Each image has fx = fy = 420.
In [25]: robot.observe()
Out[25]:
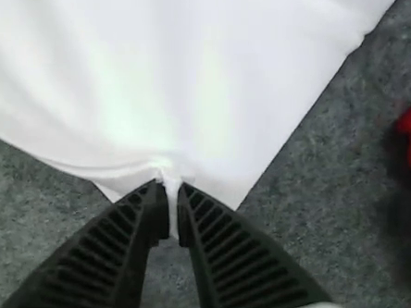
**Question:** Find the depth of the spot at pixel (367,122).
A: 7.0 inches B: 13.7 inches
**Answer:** A

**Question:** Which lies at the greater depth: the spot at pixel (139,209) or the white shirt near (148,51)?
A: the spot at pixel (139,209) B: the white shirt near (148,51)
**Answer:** B

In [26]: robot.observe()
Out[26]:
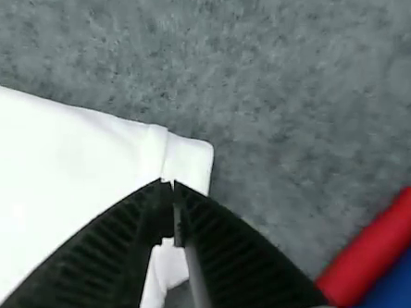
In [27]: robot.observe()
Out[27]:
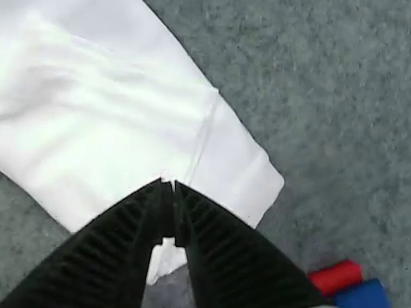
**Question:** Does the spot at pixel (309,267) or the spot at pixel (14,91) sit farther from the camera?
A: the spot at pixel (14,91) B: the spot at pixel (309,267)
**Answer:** B

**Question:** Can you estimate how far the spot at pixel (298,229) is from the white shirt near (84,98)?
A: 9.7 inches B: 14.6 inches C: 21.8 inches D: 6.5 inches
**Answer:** D

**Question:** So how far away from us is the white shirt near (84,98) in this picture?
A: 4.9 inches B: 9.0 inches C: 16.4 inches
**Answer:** B

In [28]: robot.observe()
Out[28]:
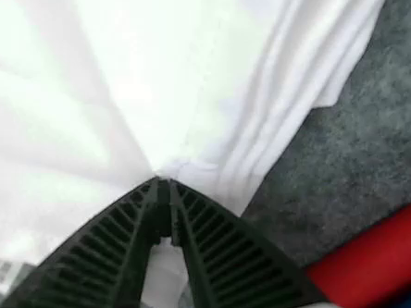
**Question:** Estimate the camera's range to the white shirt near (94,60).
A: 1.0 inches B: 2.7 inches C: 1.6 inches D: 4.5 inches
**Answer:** D

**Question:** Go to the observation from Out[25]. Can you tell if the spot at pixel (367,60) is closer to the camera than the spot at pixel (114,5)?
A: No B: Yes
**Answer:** A

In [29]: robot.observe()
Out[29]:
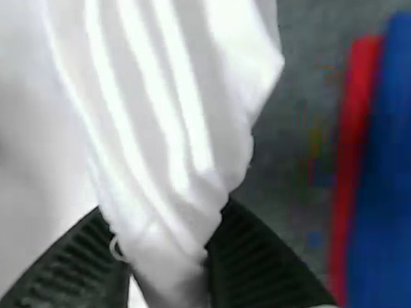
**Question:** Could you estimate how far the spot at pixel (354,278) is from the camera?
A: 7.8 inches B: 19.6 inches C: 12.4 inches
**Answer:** A

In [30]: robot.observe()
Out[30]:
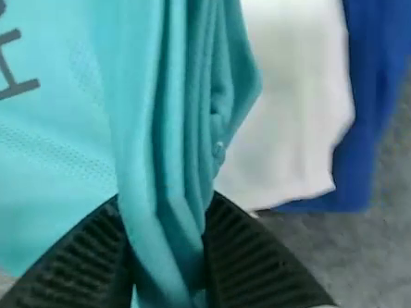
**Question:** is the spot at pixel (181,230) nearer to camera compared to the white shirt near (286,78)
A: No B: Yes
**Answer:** B

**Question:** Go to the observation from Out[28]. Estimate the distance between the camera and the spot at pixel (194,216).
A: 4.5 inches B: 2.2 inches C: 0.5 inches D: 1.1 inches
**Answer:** A

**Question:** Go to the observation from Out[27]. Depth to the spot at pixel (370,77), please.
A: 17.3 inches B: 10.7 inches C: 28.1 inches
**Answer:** B

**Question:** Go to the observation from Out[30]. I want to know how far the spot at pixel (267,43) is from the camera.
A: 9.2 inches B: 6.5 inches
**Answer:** A

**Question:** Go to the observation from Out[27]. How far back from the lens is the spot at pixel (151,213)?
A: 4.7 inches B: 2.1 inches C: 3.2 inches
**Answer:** A

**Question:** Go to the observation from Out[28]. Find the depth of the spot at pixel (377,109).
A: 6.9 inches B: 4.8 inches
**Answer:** B

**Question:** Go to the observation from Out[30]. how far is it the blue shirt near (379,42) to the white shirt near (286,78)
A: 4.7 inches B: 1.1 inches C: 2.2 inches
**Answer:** C

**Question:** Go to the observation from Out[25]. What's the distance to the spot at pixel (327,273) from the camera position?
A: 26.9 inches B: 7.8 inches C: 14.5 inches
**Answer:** B

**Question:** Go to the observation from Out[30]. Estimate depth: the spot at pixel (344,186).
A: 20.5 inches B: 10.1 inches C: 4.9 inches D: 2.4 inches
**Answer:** B

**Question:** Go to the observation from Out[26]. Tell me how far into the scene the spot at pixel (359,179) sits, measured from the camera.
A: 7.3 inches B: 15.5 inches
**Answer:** A

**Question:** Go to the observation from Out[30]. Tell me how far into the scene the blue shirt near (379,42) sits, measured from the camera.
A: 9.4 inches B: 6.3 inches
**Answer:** A

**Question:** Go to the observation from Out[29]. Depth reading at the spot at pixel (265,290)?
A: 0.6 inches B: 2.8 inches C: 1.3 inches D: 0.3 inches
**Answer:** B

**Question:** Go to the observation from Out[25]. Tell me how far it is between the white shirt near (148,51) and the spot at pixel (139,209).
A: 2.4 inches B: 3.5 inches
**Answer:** A

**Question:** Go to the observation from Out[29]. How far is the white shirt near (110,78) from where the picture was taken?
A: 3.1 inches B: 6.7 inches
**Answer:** A

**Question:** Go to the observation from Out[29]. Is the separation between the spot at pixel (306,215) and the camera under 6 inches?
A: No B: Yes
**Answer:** A

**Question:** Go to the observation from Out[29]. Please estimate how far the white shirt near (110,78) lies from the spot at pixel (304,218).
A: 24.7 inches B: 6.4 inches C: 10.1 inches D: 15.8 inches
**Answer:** B

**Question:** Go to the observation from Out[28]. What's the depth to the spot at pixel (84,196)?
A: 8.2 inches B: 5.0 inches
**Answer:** B

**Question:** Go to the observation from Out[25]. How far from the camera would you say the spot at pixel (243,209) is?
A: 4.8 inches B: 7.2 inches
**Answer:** B

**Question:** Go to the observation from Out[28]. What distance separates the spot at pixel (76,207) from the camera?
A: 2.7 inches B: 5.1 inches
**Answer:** B

